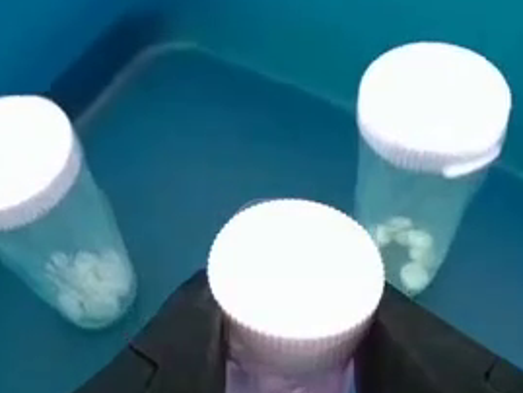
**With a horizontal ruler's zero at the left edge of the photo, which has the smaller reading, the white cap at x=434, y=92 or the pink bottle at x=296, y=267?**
The pink bottle.

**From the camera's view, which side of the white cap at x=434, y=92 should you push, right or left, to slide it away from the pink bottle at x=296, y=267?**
Left.

